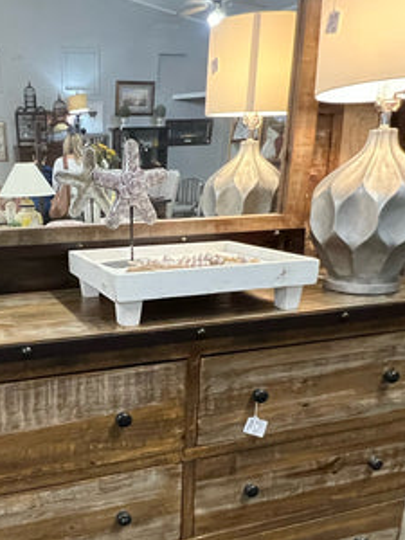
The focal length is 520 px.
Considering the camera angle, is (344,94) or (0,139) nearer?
(0,139)

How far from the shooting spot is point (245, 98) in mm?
1514

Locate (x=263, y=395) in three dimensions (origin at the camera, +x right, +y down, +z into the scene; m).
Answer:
(0.13, 0.29, 1.16)

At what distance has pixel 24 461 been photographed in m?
0.93

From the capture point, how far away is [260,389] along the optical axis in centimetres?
116

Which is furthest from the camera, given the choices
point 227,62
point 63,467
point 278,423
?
point 227,62

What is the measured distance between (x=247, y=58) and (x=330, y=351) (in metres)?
0.79

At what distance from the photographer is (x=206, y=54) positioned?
1.45 meters

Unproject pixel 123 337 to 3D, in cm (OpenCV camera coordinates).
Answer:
(-15, 13, 97)

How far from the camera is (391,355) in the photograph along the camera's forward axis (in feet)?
4.39

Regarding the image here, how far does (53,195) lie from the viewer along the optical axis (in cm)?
130

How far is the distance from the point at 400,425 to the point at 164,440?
2.20 ft

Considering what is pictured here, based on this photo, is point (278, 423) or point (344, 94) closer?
point (278, 423)

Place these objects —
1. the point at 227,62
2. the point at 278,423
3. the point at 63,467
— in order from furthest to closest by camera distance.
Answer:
the point at 227,62 > the point at 278,423 > the point at 63,467

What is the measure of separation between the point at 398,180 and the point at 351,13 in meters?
0.38

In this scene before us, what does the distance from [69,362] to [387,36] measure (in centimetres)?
96

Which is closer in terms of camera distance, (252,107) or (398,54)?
(398,54)

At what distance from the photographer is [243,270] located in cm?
110

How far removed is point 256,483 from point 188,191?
0.77 m

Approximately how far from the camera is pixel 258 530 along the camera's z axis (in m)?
1.25

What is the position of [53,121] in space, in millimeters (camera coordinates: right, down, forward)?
(-366, -339, 1277)

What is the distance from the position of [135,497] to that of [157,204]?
2.44ft

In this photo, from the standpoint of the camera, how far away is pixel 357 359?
4.22 ft
